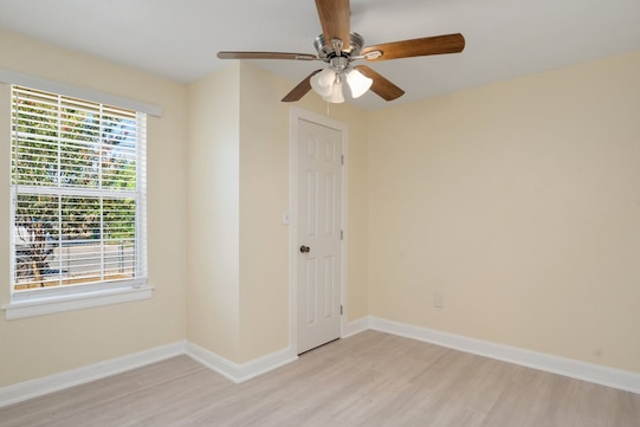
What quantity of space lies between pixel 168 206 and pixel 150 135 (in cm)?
61

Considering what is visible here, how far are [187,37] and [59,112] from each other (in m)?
1.08

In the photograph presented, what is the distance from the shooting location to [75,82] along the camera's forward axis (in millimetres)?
2607

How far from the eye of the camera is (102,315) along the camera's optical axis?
2720mm

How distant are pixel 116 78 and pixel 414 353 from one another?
11.1 ft

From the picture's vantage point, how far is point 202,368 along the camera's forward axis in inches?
112

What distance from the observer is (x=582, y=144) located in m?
2.68

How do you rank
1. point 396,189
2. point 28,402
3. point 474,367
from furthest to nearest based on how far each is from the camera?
point 396,189 → point 474,367 → point 28,402

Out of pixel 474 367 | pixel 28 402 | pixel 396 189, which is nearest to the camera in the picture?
pixel 28 402

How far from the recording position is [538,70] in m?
2.82

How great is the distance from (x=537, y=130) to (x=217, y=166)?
2643 mm

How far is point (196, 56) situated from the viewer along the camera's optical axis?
104 inches

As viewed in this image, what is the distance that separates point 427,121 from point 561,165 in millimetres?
1241

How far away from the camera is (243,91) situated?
2721 millimetres

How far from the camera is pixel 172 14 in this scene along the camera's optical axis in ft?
6.92

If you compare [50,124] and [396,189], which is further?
[396,189]

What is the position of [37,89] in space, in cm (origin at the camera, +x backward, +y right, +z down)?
(-244, -191, -84)

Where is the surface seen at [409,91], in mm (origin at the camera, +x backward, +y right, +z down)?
(-3310, 843, -1137)

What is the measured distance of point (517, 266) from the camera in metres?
2.96

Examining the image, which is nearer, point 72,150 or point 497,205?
point 72,150

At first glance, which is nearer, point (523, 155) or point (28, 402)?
point (28, 402)

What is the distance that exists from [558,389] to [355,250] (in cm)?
208

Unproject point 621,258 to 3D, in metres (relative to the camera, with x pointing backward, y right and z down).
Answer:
(-2.51, 2.19, 0.33)
